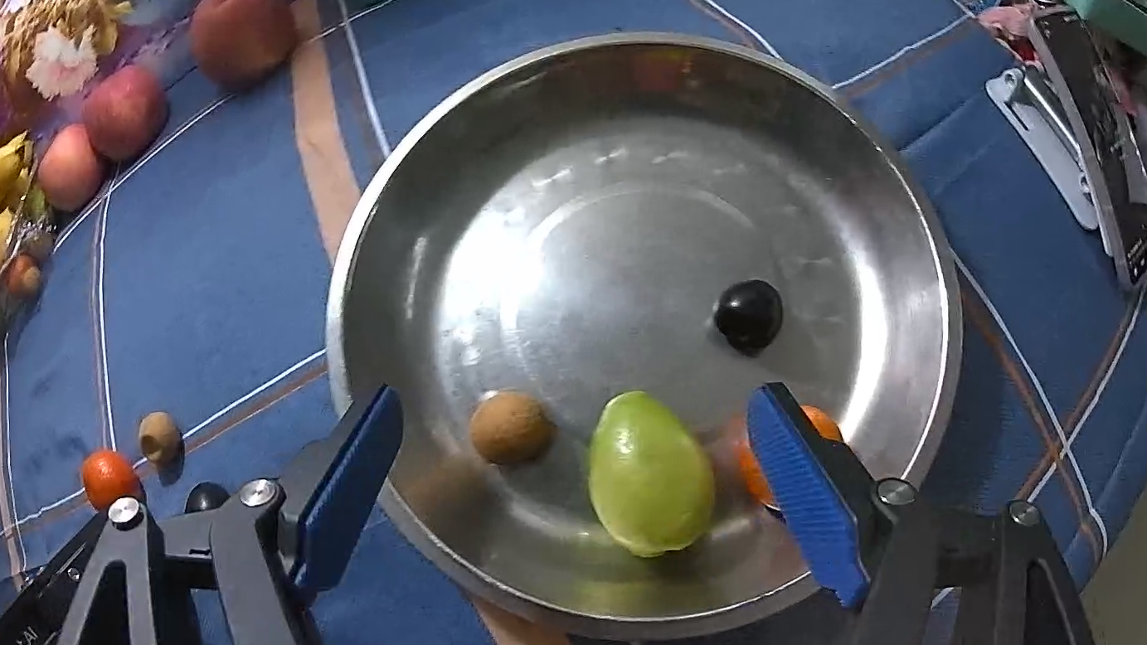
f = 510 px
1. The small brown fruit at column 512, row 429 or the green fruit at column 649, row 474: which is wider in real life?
the green fruit
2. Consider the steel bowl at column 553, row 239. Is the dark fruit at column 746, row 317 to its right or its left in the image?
right
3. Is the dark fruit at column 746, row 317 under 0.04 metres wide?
yes
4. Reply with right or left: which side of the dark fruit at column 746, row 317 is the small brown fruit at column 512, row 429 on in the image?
left
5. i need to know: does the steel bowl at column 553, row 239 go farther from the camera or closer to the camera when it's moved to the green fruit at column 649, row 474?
closer
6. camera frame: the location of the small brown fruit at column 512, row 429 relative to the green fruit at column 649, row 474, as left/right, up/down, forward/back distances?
left: 0.042 metres, up: 0.006 metres, forward: 0.023 metres
